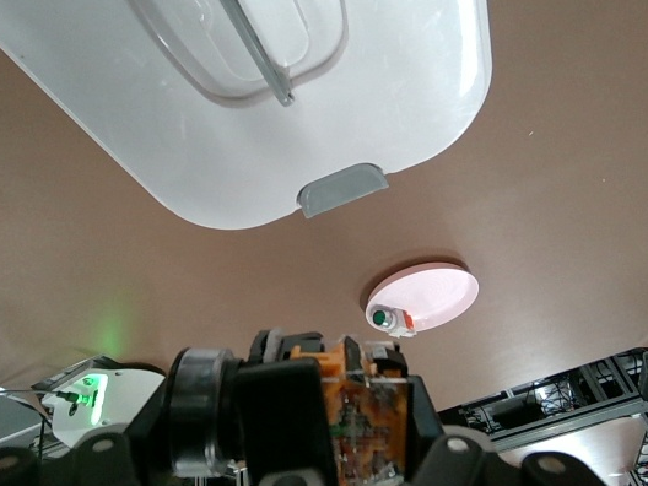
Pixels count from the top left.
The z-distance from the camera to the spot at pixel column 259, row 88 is 26.9 centimeters.
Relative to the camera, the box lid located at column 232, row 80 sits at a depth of 26.2 centimeters.
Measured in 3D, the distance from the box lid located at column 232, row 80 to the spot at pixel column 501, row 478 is 23.0 centimeters.
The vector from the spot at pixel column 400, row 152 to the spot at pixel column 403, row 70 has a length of 6.1 centimeters.
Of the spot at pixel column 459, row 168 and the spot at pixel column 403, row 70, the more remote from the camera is the spot at pixel column 459, row 168.
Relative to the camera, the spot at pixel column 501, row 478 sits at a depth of 10.8 centimeters.
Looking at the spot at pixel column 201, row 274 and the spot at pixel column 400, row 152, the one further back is the spot at pixel column 201, row 274.
